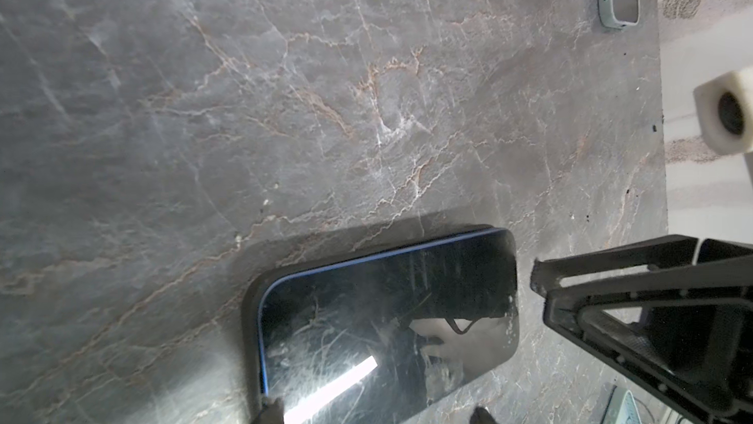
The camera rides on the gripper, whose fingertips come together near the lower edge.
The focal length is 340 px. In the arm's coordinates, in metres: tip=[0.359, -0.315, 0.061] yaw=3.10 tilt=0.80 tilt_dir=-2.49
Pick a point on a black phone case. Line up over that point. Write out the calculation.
Black phone case: at (250, 326)
Going straight down, the gripper lands at: (306, 376)
Offset right in the image ≈ -0.019 m
Offset up in the image ≈ 0.019 m
Image right, in the arm's axes = (cos(yaw), sin(yaw)) = (cos(3.10), sin(3.10)) = (-0.999, 0.042)
Image up, in the arm's axes = (-sin(yaw), cos(yaw)) = (-0.042, -0.999)
Move = offset right × image right + offset up × image up = -0.019 × (-0.999, 0.042) + 0.019 × (-0.042, -0.999) = (0.018, -0.020) m
New position = tip + move = (0.359, -0.315) + (0.018, -0.020) = (0.377, -0.335) m
Length of the move = √(0.018² + (-0.020)²) = 0.027 m
Lined up to begin with (within 0.02 m)? 0.027 ≥ 0.02, so no
